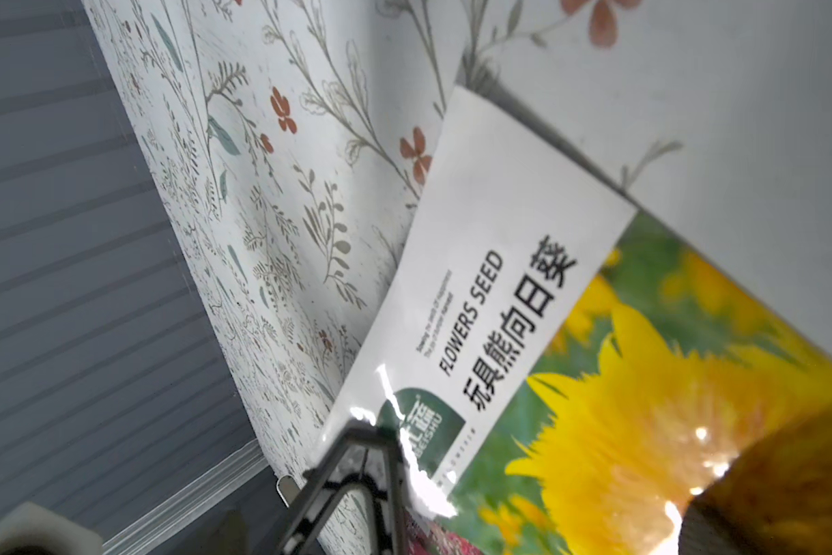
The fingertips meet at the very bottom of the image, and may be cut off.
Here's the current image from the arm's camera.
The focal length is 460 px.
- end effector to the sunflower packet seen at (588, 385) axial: 2.4 centimeters
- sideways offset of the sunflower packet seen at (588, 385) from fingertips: 2.7 centimeters right
